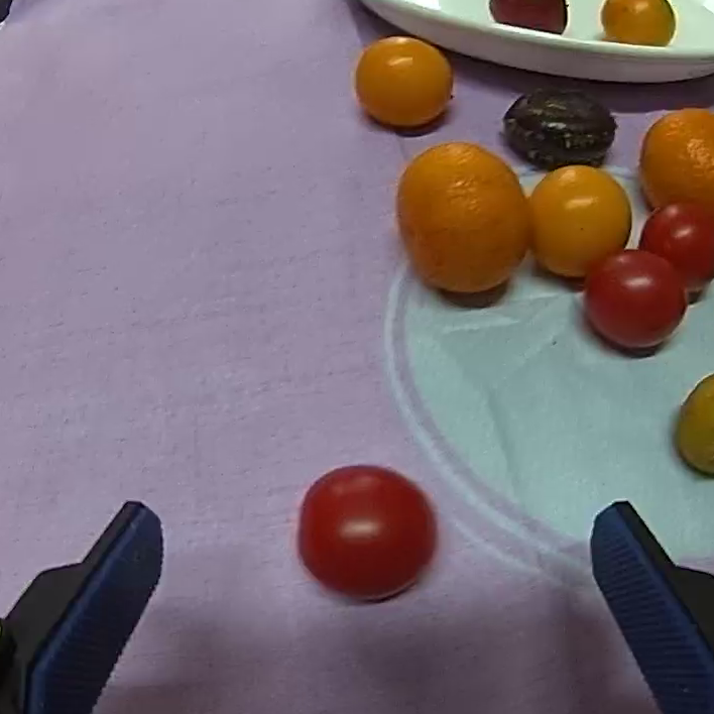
in the frame, does the lone red tomato at 367,532 sit left or right of the dark red fruit at 528,0? Format: JSON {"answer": "left"}
Which way does the small orange at 639,15 have to go in the picture to reach the lone red tomato at 367,532? Up or down? Format: JSON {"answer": "down"}
Which way in the image, up or down, should the robot move the dark red fruit at 528,0 to put it at the lone red tomato at 367,532? Format: JSON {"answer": "down"}
In the picture, would the small orange at 639,15 be moved right or left to get to the dark red fruit at 528,0? Format: JSON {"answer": "left"}
